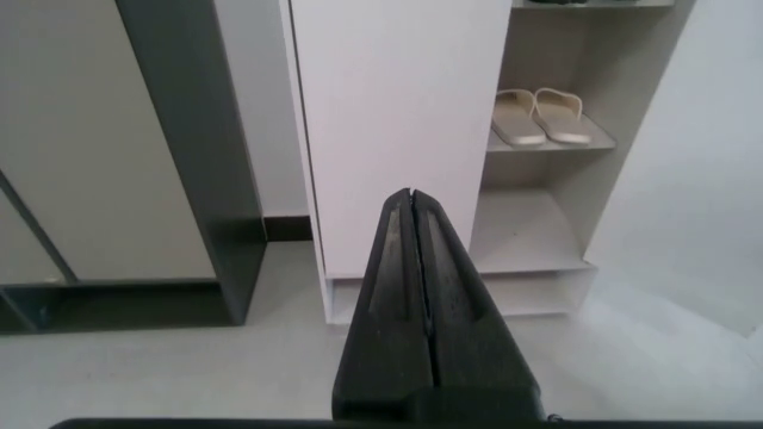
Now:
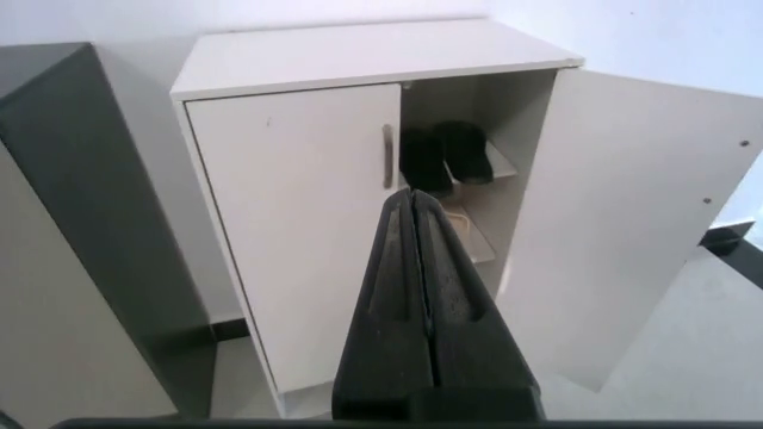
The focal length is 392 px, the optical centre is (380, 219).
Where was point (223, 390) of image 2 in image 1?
[268, 285]
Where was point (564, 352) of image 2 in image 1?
[703, 276]
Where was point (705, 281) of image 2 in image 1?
out of view
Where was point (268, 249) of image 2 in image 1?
[337, 42]
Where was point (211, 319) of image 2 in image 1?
[264, 213]
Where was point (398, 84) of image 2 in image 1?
out of view
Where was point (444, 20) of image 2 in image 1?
out of view
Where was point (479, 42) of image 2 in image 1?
out of view
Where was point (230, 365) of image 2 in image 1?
[279, 263]
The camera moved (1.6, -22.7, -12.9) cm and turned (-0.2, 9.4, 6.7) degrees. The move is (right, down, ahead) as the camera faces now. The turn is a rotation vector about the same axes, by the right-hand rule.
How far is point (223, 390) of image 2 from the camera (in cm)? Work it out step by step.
Match in image 1: (268, 285)
Lens distortion: small
Without the rotation = (268, 285) rotated by (0.2, -9.4, -6.7) degrees = (204, 305)
Disparity in y = 305 - 390 = -85 px
Pixels from centre = 305 - 219 = 86 px
Depth = (focal length · move down - pixels from centre · move ahead) / disparity = (392 · (-22.7) - 86 · (-12.9)) / (-85) = (-8898.4 - (-1109.4)) / (-85) = -7789 / (-85) = 91.6 cm
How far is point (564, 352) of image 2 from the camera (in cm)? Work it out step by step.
Match in image 1: (703, 276)
Lens distortion: small
Without the rotation = (703, 276) rotated by (0.2, -9.4, -6.7) degrees = (611, 238)
Disparity in y = 238 - 352 = -114 px
Pixels from centre = 238 - 219 = 19 px
Depth = (focal length · move down - pixels from centre · move ahead) / disparity = (392 · (-22.7) - 19 · (-12.9)) / (-114) = (-8898.4 - (-245.1)) / (-114) = -8653.3 / (-114) = 75.9 cm
